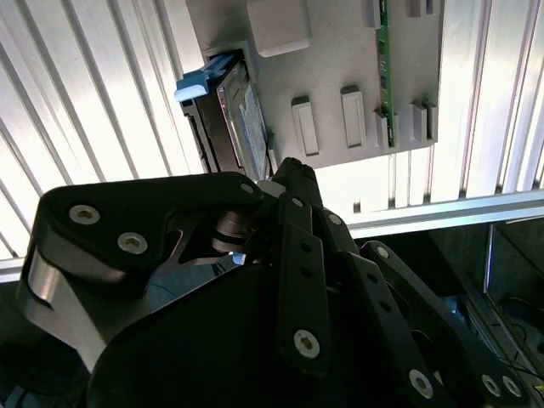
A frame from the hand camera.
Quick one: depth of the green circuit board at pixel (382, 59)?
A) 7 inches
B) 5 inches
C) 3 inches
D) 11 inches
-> D)
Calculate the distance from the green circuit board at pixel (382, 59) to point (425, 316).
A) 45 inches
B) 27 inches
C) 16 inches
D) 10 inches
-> D)
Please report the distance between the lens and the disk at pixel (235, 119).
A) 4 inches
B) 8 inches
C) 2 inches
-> B)
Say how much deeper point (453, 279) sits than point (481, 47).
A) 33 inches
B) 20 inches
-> A)
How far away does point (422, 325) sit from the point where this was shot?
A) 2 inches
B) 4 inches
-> B)
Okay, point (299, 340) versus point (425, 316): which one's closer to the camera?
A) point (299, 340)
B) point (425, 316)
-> A)
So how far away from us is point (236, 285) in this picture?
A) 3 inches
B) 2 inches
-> A)
